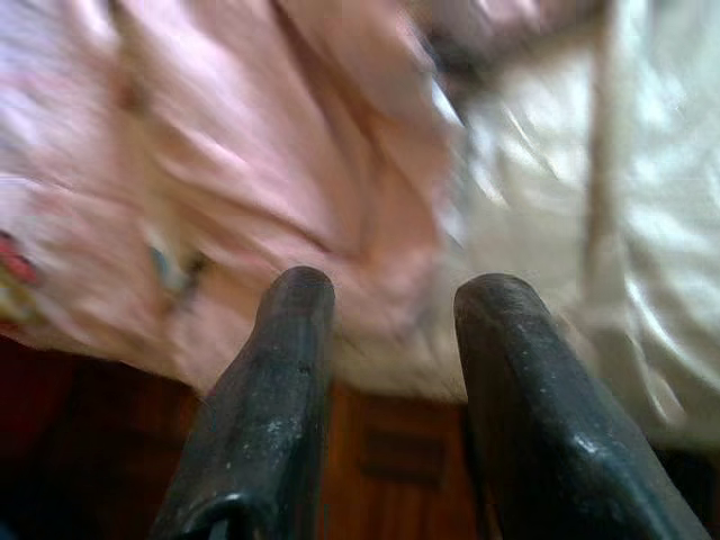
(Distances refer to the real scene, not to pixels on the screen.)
What's the length of the vector from the spot at 82,159 to the spot at 473,255? No need to be exact.
About 11 in
What's the length of the vector from the spot at 197,297 to the spot at 387,248? No need to be exact.
About 5 in
What's the length of the vector from the spot at 506,183 to the spot at 109,113? No need to be exact.
About 11 in
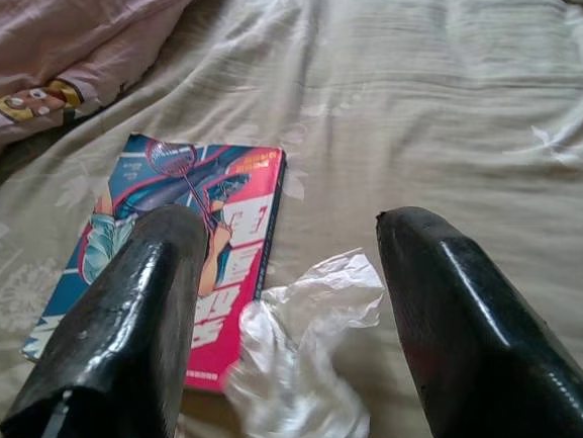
What's the length of the vector from the spot at 563,260 to the spot at 334,201? No need to be exact.
About 7 in
What's the length of the vector from the spot at 443,36 to the spot at 41,187? No need to be exact.
About 19 in
What's the length of the vector from the spot at 15,251 to the spot at 549,296? No need to be exact.
About 17 in
